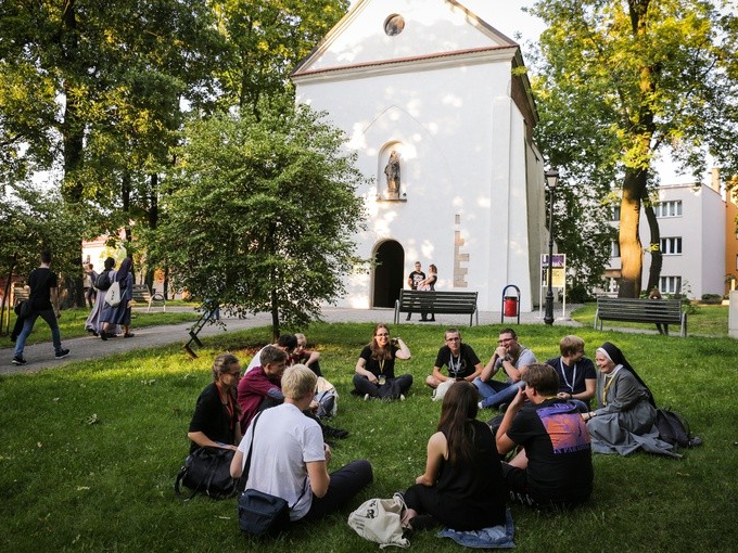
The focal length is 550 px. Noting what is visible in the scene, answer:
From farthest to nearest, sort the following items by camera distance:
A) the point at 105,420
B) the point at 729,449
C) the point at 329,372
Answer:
the point at 329,372 → the point at 105,420 → the point at 729,449

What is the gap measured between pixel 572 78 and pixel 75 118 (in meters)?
18.0

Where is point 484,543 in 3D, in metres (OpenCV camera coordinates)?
(0.74, 1.70, 3.50)

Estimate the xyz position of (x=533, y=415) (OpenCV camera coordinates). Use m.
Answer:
(1.22, 1.03, 4.06)

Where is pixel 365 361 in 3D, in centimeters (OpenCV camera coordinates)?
(-5, 123, 800)

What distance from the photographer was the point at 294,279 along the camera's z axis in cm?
1043

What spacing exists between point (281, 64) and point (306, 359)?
83.5 feet

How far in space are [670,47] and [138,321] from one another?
18.7 meters

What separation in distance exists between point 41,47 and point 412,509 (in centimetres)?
2131

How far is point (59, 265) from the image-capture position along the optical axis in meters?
13.8

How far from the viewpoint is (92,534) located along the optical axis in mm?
3887

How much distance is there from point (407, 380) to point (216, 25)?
79.0 ft

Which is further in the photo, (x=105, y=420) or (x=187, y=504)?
(x=105, y=420)

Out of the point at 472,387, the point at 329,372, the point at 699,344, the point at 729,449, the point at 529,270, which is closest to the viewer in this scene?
the point at 472,387

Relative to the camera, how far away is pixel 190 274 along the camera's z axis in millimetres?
10587

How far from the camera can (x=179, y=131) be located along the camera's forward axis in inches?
439

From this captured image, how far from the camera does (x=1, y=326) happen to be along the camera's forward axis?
13626 millimetres

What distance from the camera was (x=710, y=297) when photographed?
42.6 m

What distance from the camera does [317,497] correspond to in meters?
3.80

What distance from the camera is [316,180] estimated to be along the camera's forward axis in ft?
35.5

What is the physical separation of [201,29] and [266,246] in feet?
48.5

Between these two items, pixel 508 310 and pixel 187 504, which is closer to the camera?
pixel 187 504
